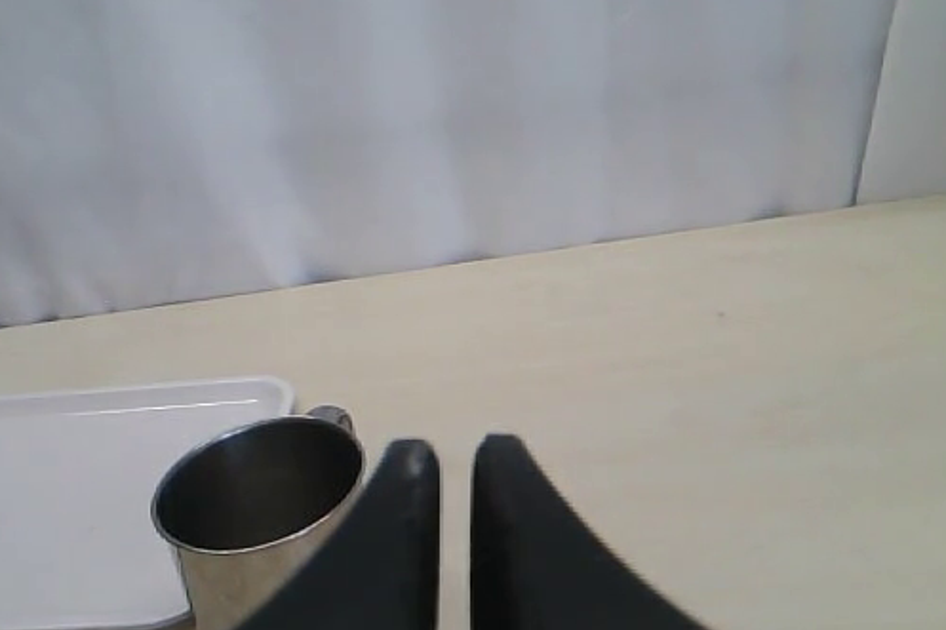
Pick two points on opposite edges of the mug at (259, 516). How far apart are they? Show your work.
Actual span ≈ 7.8 cm
Edge pixels: (178, 557), (362, 465)
Span in the image = √((362 − 178)² + (557 − 465)²) = 206 px
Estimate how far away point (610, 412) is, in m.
0.518
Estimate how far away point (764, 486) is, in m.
0.446
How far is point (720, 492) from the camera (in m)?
0.446
